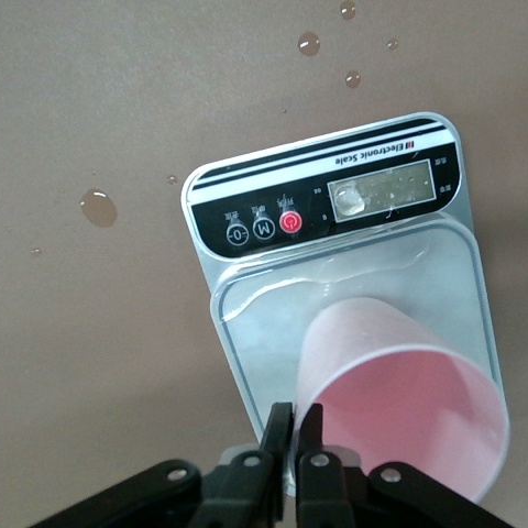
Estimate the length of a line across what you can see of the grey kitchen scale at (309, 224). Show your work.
Actual span ≈ 14.0 cm
Opposite edges: (211, 300), (477, 248)
Span in pixels = √((477 - 211)² + (300 - 248)²) = 271 px
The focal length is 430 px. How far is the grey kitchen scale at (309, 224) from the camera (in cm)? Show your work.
Depth = focal length · actual span / span in pixels = 430 · 14.0 / 271 = 22.2 cm
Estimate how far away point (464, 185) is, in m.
0.222
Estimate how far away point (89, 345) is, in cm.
26.3
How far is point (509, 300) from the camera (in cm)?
26.6
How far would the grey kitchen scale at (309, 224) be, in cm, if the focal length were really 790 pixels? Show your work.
Depth = focal length · actual span / span in pixels = 790 · 14.0 / 271 = 40.8 cm
